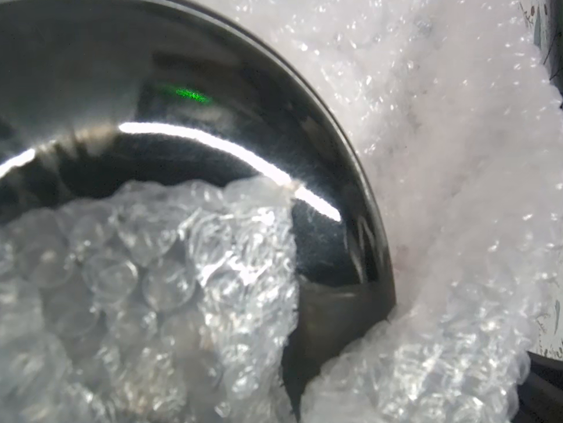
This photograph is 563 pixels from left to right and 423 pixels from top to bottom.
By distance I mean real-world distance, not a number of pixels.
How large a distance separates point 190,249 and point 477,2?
0.194 m

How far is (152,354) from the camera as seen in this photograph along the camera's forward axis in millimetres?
75

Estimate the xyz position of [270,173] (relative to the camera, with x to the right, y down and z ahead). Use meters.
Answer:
(-0.004, -0.009, 0.108)

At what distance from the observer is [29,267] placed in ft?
0.219

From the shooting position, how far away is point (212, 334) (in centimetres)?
8.2

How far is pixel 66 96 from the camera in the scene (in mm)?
77

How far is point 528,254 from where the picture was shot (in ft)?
0.482

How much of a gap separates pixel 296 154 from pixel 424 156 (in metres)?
0.079

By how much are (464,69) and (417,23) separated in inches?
1.14

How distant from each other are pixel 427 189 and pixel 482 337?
6.0 cm

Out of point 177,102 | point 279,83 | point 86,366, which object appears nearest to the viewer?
point 86,366

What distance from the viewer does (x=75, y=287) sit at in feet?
0.228

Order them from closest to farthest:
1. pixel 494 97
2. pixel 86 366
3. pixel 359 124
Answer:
pixel 86 366 → pixel 359 124 → pixel 494 97

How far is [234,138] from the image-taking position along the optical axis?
102mm

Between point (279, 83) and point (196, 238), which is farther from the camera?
point (279, 83)

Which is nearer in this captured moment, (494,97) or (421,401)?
(421,401)

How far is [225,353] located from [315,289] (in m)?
0.037

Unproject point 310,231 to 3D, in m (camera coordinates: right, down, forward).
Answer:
(0.008, 0.006, 0.114)

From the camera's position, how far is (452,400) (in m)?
0.114

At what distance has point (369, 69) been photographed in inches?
6.66

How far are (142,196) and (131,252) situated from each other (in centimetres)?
1.2

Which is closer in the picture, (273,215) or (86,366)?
(86,366)

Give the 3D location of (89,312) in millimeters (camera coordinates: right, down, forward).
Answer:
(-37, 18, 70)
